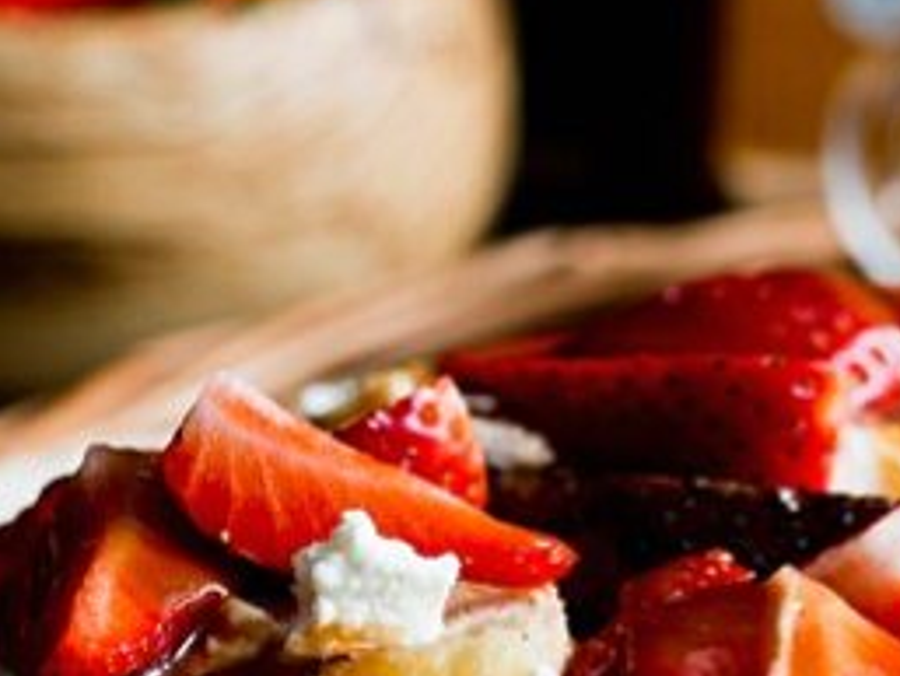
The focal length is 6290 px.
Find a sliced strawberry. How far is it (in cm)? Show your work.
Position in the image: (688, 404)
Edge pixels: (460, 380), (873, 404)
Apparent size = √((873 - 460)² + (404 - 380)²) = 414 px
Actual size ≈ 4.9 cm
Depth = focal length · actual size / apparent size = 6290 · 4.9 / 414 = 74.4 cm
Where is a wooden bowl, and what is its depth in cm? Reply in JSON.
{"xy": [43, 145], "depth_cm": 91.0}
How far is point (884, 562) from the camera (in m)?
0.710
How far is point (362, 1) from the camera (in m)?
0.937
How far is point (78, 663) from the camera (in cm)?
69.3
